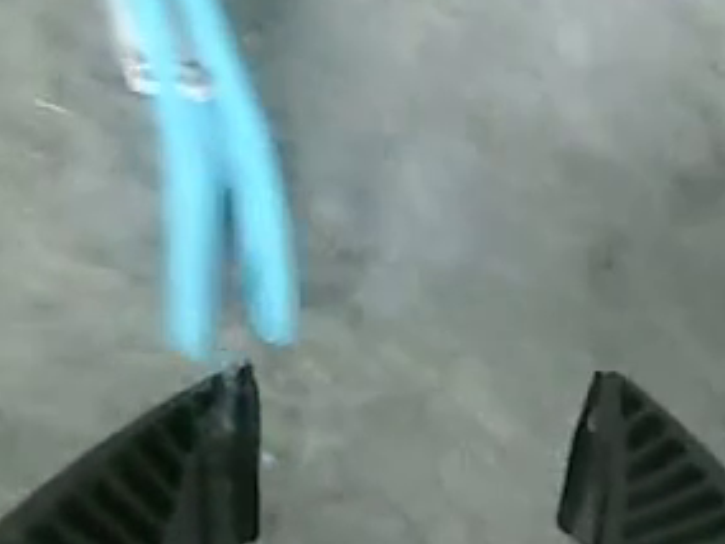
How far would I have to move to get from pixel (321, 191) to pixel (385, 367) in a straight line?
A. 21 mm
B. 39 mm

B

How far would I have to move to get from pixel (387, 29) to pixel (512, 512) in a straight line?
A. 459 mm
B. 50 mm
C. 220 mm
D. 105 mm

D

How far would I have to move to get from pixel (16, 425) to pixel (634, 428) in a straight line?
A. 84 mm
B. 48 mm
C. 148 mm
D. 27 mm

C

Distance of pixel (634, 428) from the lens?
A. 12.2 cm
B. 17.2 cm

A

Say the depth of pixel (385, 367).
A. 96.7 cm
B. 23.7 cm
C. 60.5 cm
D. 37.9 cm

B

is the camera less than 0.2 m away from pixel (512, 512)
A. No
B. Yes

A

